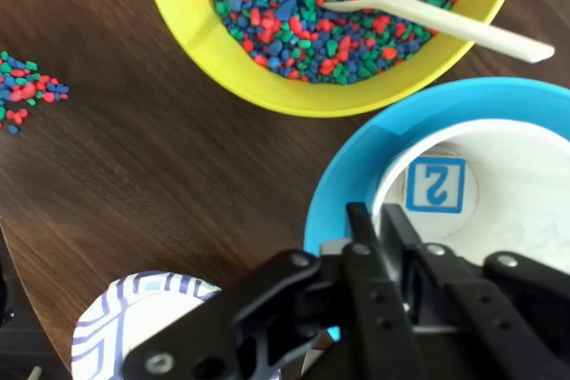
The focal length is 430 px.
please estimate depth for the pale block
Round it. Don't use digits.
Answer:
Twenty-six centimetres
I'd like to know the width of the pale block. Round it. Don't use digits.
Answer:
Three centimetres
